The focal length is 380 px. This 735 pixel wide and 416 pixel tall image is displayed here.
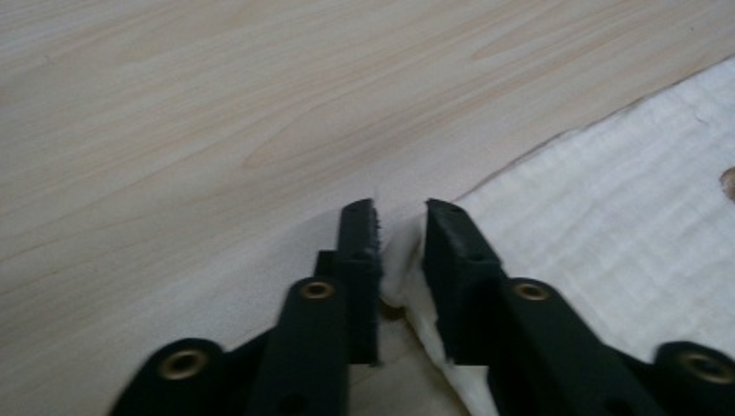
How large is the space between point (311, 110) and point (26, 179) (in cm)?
9.5

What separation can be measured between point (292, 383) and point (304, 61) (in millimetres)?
128

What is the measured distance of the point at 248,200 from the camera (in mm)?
121

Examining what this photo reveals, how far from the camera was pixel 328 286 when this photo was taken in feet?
0.231

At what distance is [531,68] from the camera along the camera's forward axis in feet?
0.497

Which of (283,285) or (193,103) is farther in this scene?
(193,103)

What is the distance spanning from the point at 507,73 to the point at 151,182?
0.449 feet

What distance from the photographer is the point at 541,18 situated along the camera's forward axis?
0.543ft

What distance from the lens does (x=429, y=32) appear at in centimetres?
15.9

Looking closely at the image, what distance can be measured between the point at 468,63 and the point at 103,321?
0.153 m

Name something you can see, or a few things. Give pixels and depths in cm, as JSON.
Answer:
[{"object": "cloth", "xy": [609, 227], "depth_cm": 12.2}]

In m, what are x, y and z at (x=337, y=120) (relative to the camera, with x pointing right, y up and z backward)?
(-0.011, 0.032, -0.136)

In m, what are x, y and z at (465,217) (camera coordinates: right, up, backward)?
(0.023, -0.002, -0.088)

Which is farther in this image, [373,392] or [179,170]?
[179,170]

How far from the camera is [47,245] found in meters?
0.112

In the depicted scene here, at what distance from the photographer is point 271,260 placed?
113mm

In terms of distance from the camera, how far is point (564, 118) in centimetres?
14.1
